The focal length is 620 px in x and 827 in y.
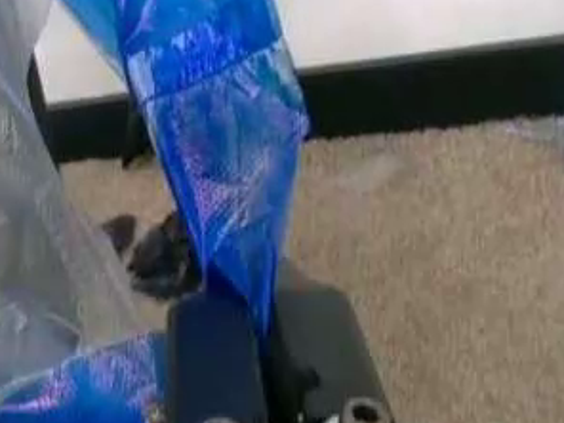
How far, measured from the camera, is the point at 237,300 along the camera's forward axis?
115 millimetres

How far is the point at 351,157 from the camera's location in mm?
547

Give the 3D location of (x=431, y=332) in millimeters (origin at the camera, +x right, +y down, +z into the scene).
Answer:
(91, 56, 397)

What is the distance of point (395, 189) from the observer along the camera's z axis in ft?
1.659

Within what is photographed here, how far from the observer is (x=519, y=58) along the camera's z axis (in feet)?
1.737

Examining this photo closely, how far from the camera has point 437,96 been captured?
0.548 m

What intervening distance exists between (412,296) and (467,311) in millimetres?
34

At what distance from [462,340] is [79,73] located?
39.2cm

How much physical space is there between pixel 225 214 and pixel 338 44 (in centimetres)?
44.8

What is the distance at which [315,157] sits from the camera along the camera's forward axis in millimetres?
555

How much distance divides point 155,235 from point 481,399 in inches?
10.27

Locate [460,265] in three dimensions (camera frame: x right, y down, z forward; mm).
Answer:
(117, 28, 435)

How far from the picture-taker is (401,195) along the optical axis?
1.639 ft

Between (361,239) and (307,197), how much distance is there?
0.064 meters

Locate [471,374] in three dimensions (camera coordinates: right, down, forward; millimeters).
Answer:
(107, 71, 371)

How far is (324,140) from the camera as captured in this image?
573 millimetres

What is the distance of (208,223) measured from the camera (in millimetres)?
115
